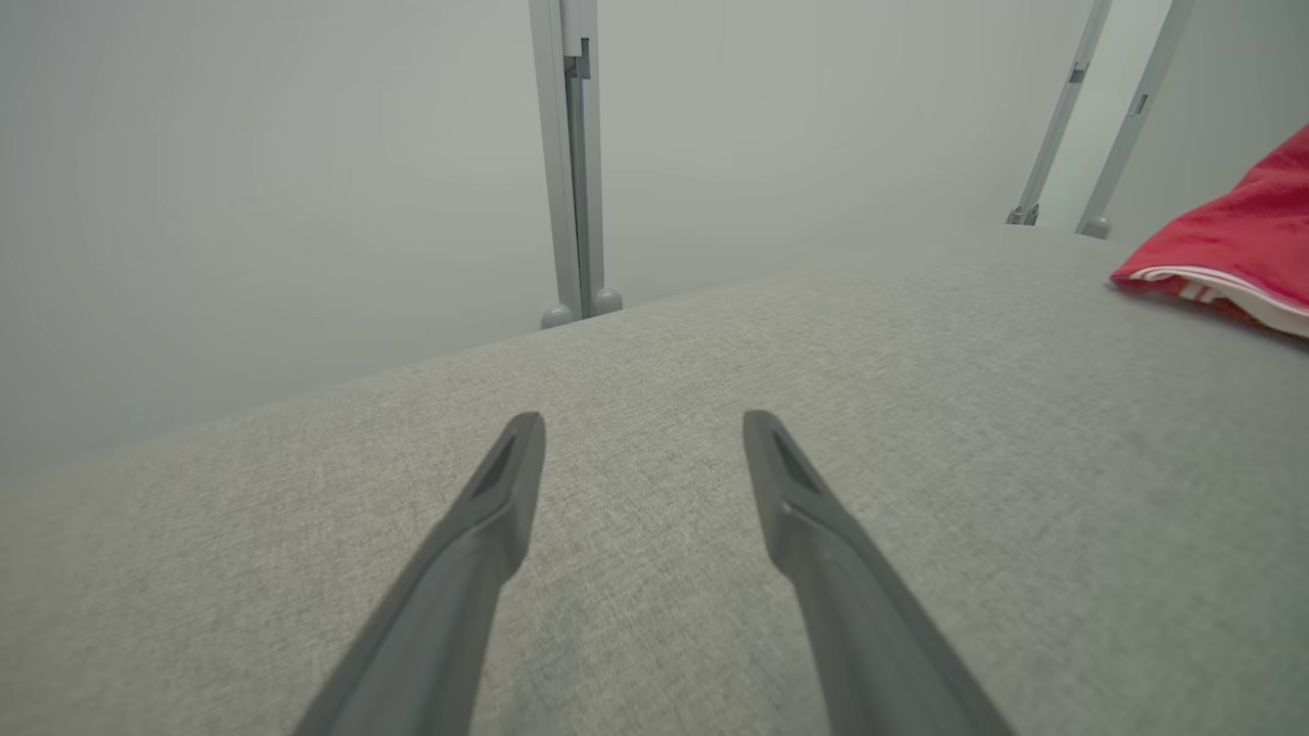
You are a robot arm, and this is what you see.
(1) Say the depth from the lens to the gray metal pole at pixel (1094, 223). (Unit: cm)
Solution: 90.3 centimeters
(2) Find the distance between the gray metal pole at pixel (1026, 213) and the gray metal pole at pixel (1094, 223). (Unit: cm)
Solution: 12.8 centimeters
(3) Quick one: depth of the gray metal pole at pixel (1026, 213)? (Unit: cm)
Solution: 100.5 centimeters
